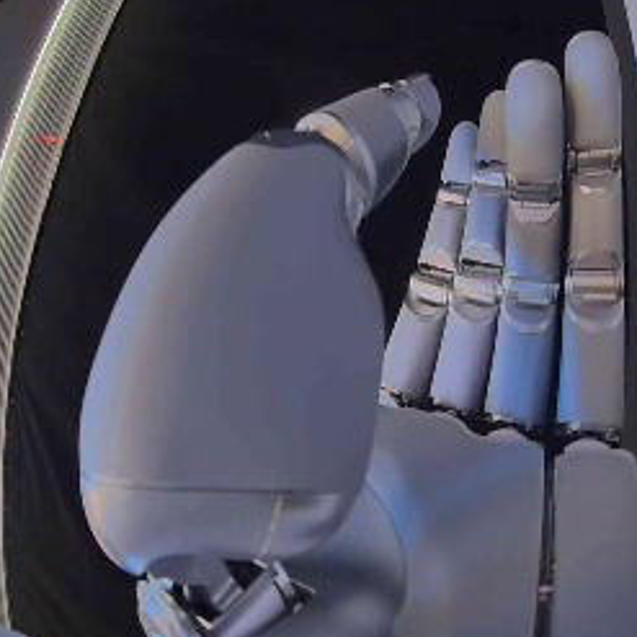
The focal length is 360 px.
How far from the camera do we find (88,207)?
1.097 metres

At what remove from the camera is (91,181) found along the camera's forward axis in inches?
43.38

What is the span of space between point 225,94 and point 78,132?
2.577ft

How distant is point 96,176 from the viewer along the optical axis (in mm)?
1091

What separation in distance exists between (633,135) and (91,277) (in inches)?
53.98

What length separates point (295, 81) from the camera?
2.628ft

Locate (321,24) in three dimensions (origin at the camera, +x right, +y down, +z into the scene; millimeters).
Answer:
(-6, -614, 778)

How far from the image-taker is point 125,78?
107.7 centimetres

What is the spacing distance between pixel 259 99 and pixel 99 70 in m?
0.908

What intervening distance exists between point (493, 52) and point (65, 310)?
1.504 meters

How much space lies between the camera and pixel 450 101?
651 millimetres

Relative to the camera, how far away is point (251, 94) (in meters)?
0.851

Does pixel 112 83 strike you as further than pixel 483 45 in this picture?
Yes

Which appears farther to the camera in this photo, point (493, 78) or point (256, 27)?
point (256, 27)

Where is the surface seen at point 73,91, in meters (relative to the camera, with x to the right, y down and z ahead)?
(-1.076, -0.683, 1.150)

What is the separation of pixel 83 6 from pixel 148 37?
421 millimetres

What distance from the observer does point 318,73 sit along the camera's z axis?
0.776 meters

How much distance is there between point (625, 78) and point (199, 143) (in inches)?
38.29

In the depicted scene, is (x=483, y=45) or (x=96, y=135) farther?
(x=96, y=135)

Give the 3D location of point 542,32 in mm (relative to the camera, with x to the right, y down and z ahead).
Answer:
(516, -499, 566)

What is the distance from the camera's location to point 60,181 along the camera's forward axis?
1.192 metres
